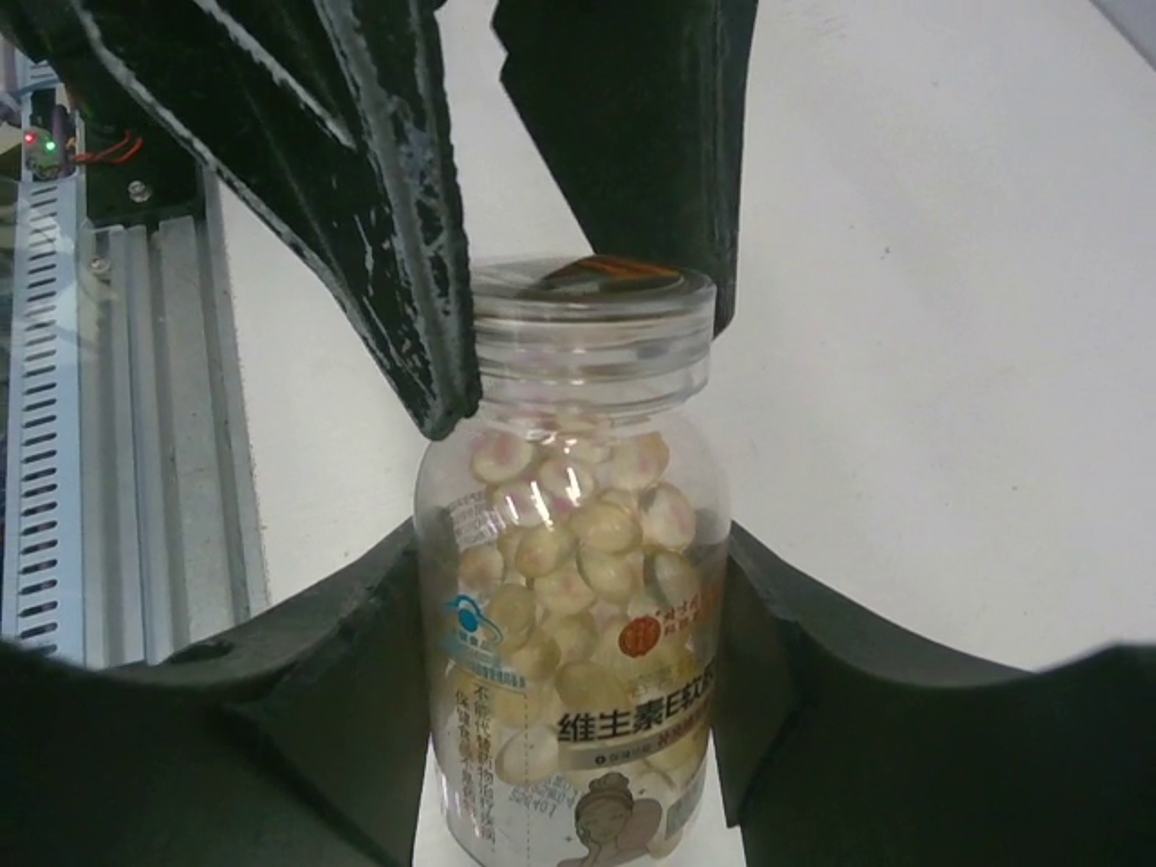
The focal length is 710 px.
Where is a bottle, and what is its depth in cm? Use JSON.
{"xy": [571, 515], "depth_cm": 9.5}
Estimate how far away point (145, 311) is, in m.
0.426
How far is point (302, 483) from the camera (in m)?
0.378
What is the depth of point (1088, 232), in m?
0.470
